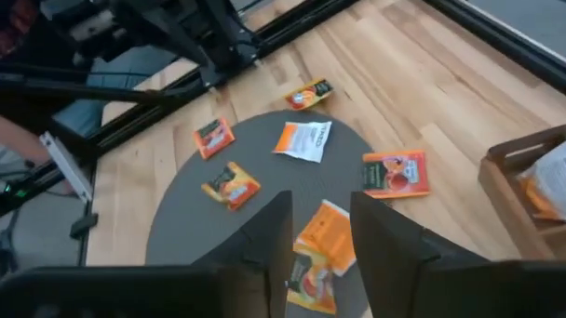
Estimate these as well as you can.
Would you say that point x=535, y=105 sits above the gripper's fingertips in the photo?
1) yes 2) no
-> 1) yes
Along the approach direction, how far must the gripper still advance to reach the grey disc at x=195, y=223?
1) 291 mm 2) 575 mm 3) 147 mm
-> 1) 291 mm
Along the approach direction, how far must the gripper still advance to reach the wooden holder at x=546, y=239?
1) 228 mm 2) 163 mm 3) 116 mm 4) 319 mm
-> 3) 116 mm
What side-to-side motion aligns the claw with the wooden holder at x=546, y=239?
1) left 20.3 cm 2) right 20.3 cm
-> 2) right 20.3 cm
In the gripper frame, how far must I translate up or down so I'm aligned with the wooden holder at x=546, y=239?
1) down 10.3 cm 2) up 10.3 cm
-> 1) down 10.3 cm
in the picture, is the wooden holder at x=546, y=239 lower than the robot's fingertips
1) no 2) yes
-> 2) yes
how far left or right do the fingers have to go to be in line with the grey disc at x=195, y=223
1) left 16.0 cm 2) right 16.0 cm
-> 1) left 16.0 cm
